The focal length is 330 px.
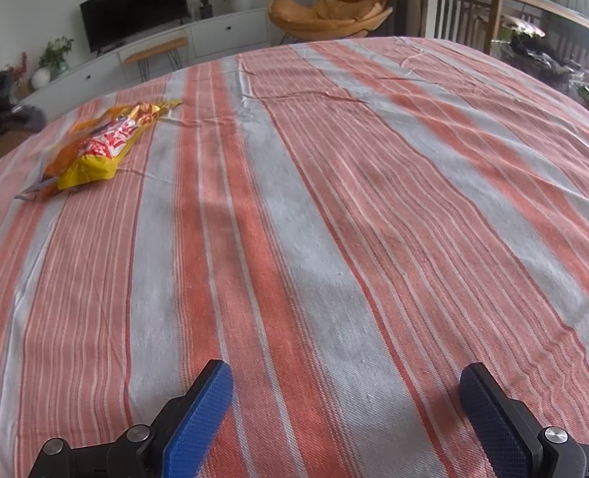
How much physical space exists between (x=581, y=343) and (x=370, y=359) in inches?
4.16

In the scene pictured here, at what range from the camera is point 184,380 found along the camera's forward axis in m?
0.12

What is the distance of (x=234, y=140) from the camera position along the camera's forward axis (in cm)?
26.2

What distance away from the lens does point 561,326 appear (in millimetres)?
113

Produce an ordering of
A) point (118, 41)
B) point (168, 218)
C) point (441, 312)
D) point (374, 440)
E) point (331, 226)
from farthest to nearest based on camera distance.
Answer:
point (118, 41) → point (168, 218) → point (331, 226) → point (441, 312) → point (374, 440)

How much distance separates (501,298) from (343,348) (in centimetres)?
8.0

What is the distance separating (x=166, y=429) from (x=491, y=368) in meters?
0.12

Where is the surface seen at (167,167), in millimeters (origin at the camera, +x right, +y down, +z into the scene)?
(-102, -58, 246)

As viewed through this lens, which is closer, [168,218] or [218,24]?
[168,218]

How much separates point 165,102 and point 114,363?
0.32m

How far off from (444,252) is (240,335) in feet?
0.35

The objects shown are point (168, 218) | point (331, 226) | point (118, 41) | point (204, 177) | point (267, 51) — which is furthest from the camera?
point (118, 41)

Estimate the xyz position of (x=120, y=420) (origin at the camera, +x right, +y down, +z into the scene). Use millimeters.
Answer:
(-80, 75, 114)

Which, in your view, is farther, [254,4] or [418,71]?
[254,4]

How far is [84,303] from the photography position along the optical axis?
163 millimetres

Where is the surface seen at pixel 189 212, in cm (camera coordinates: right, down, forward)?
(-6.7, -1.8, 20.2)

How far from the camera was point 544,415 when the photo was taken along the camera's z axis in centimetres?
8.8

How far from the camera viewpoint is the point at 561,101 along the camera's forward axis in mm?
319

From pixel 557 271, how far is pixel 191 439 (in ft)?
0.61

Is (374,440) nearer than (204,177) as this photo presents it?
Yes

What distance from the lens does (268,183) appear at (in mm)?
211

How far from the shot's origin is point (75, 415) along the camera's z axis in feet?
0.38

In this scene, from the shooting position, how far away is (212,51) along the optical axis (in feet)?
7.52
